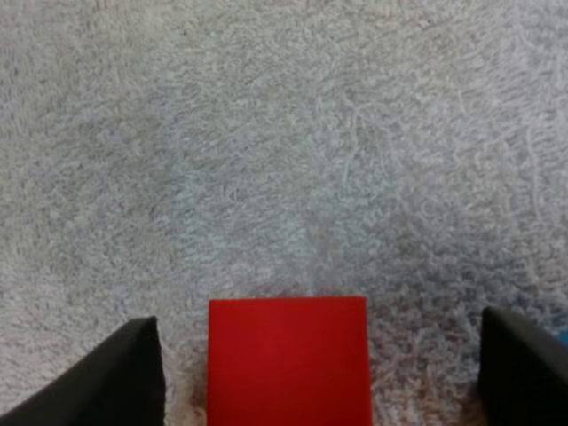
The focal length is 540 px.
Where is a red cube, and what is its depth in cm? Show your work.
Location: (288, 358)
Edge pixels: (209, 361), (367, 361)
Span in the image = 367 - 209 = 158 px
Real span ≈ 3.6 cm
Distance = focal length * real span / span in the image = 540 * 3.6 / 158 = 12.3 cm
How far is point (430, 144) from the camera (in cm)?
17.2
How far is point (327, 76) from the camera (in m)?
0.179
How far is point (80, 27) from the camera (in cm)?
19.2
